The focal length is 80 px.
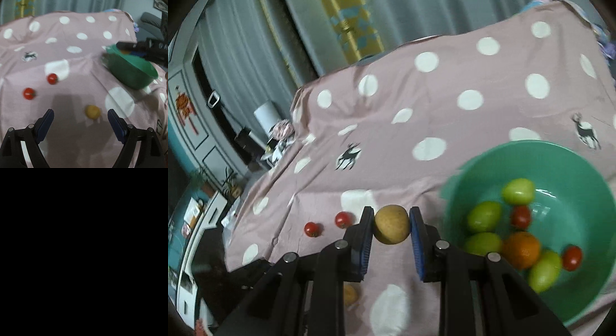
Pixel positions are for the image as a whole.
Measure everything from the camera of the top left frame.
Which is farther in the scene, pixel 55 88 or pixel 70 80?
pixel 70 80

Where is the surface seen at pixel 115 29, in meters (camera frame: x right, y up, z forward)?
(0.250, 0.428, 0.483)

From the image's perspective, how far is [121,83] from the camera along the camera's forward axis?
0.227 m

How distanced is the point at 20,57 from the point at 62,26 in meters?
0.326

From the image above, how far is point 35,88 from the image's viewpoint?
0.553ft

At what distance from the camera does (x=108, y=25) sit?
481 millimetres

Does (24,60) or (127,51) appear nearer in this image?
(127,51)

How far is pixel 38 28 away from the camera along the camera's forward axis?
0.344 meters

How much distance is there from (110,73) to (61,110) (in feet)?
0.483

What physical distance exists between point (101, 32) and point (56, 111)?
580mm

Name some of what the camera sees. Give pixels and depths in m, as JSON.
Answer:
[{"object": "small yellow fruit", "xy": [92, 111], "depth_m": 0.142}]

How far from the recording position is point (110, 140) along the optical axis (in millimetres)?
112

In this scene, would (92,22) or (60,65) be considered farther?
(92,22)

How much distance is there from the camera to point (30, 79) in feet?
0.558

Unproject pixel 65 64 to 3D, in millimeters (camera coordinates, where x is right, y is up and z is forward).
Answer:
(-50, 53, 212)

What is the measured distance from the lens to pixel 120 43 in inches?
4.88

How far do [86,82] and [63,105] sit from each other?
0.271ft

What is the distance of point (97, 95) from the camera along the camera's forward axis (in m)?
0.178
